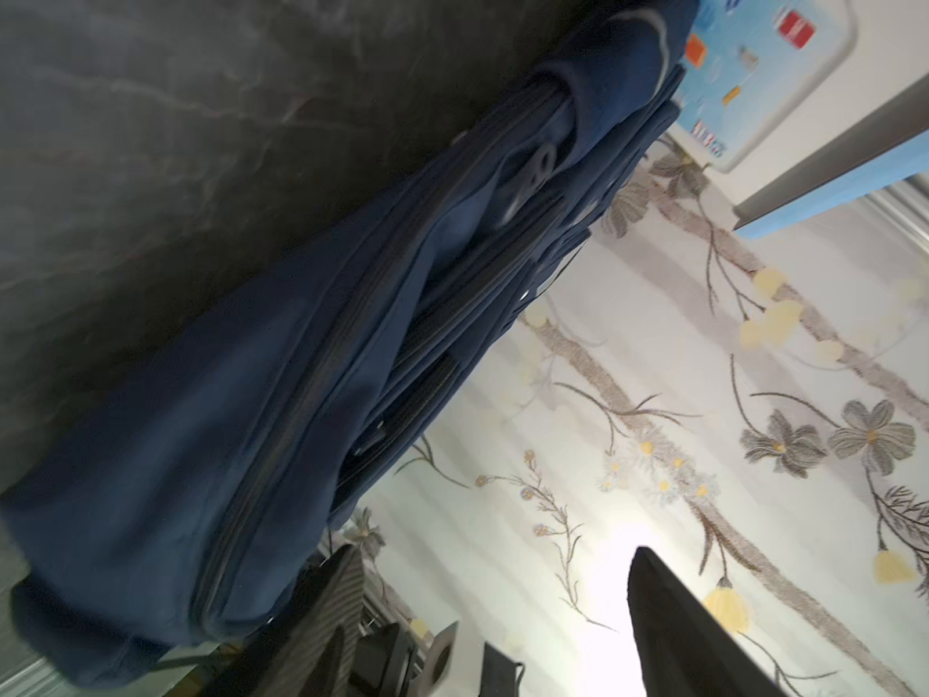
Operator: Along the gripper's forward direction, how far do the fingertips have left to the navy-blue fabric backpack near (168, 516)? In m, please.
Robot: 0.011 m along the approach axis.
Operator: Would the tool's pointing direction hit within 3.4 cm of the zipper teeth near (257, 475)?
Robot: Nope.
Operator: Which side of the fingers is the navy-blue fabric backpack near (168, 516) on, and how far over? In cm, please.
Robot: Around 8.6 cm to the left.
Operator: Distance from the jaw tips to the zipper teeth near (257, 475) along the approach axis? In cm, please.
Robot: About 1.9 cm.
